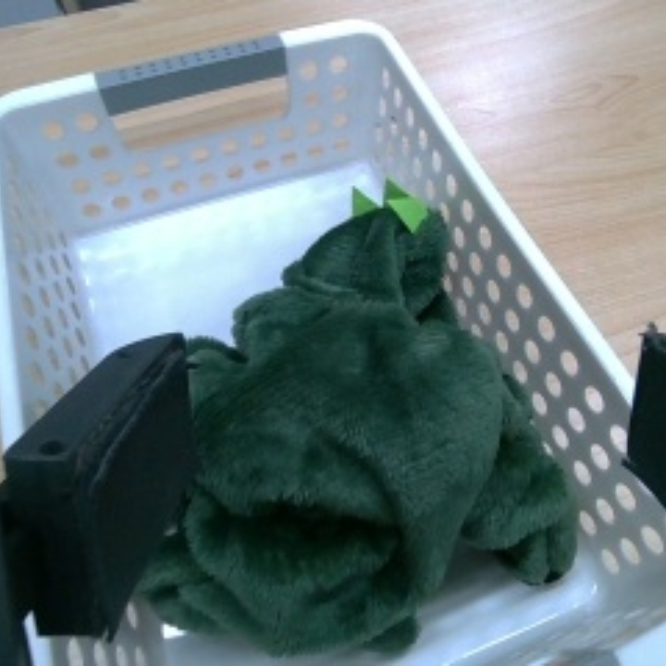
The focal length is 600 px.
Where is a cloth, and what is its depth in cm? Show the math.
Location: (356, 459)
Edges: (182, 525), (507, 374)
Apparent size = sqrt((507 - 182)**2 + (525 - 374)**2) = 358 px
True size ~ 10.0 cm
Distance from the camera = focal length * true size / apparent size = 600 * 10.0 / 358 = 16.8 cm
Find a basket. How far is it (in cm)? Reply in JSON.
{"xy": [190, 76], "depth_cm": 25.3}
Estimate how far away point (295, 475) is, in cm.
15.1
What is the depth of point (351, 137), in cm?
30.6
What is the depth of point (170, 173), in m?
0.286
